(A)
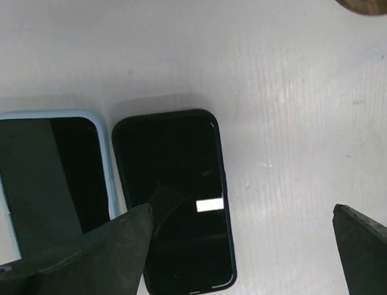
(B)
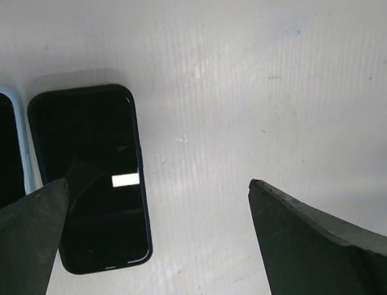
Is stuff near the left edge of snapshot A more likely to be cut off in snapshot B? yes
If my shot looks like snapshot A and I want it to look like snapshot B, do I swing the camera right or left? right
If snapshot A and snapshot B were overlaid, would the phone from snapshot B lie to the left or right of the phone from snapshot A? left
